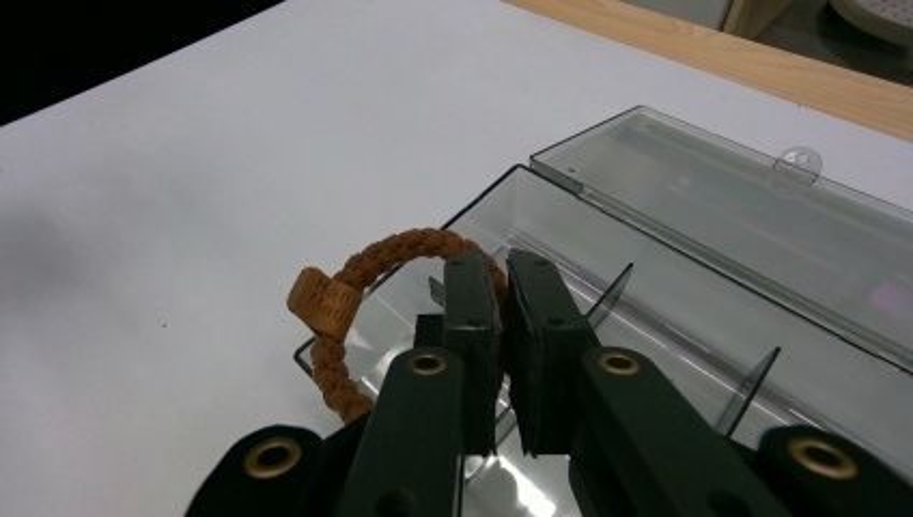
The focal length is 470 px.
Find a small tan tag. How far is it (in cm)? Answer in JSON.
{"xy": [324, 300], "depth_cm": 9.7}
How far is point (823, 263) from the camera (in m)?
0.21
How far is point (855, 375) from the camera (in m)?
0.15
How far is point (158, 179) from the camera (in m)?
0.29
